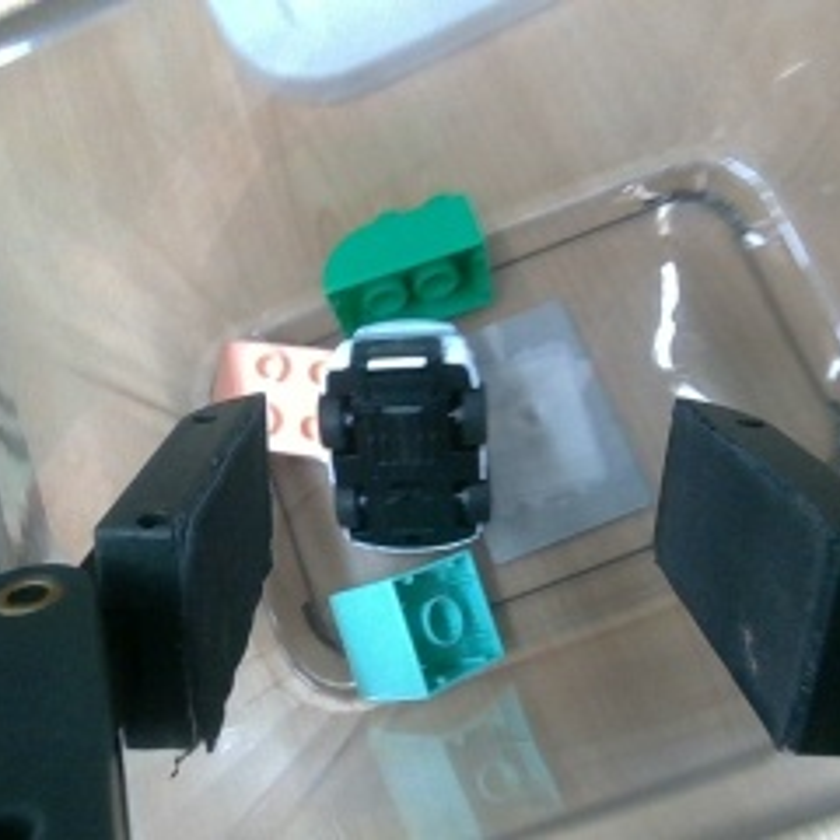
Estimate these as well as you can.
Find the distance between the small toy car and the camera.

Close to 7.6 inches.

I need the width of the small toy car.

Approximately 1.7 inches.

